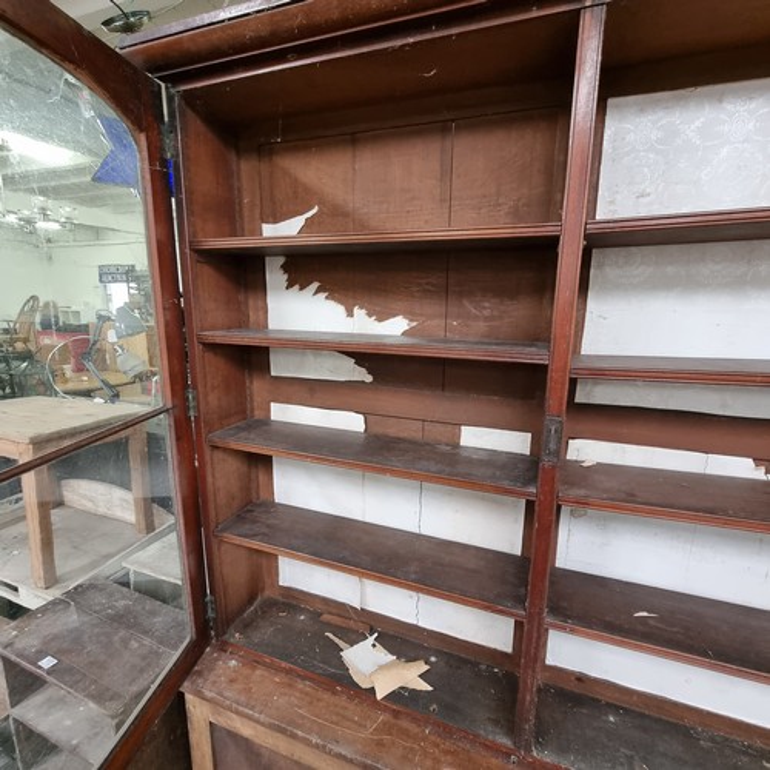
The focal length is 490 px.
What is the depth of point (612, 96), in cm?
124.9
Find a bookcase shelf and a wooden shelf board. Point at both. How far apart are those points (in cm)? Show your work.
Bookcase shelf: pixel (382, 345), depth ≈ 127.8 cm
Wooden shelf board: pixel (382, 241), depth ≈ 123.7 cm
Difference in the image plane ≈ 25.9 cm
Depth difference = 127.8 − 123.7 = 4.1 cm
Distance = √(difference in the image plane² + depth difference²) = √(25.9² + 4.1²) = 26.2 cm
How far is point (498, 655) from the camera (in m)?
1.639
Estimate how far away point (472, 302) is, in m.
1.457
